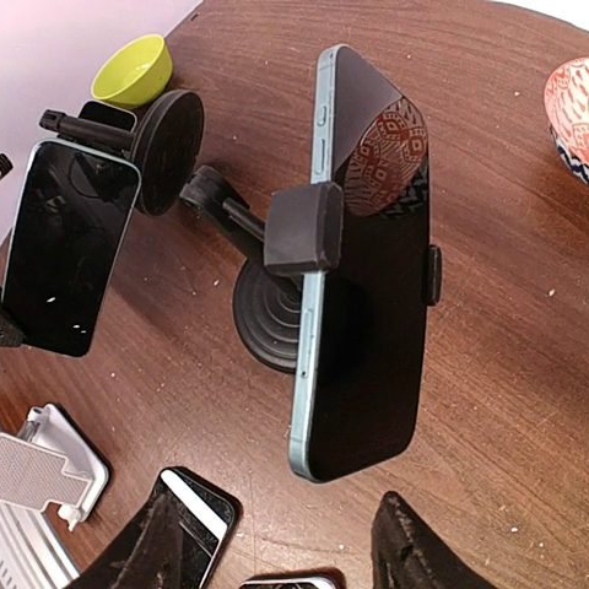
A mislabeled point sits on the blue-edged phone at pixel 361,352 although it was supposed to mark the dark phone at pixel 80,193. Is the mistake an offset to the right or left?

right

After mirroring the image horizontally, which of the two has the larger x coordinate, the dark phone at pixel 80,193 or the blue-edged phone at pixel 361,352?

the dark phone

To drag a selection box from the center of the blue-edged phone at pixel 361,352 to the center of the dark phone at pixel 80,193 in top-origin pixel coordinates, would the y displacement be positive or negative?

negative

If this scene were split into depth-ordered layers for compositing, would the layer for the dark phone at pixel 80,193 sit below the layer for the blue-edged phone at pixel 361,352?

yes

